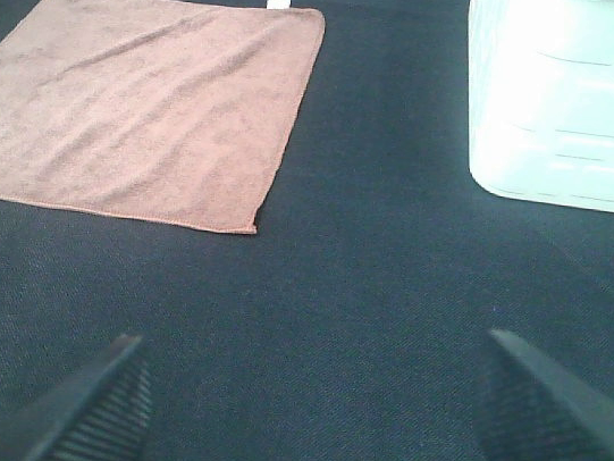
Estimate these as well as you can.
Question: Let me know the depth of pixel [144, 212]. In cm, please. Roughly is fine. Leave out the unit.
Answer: 47

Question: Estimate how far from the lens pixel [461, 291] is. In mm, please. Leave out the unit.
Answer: 422

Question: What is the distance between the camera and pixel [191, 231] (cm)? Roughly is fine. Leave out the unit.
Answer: 46

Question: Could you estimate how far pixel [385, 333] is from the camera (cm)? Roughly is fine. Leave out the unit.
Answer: 40

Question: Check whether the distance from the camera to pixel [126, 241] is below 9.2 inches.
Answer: No

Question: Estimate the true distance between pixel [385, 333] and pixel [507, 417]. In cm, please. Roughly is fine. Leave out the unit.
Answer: 30

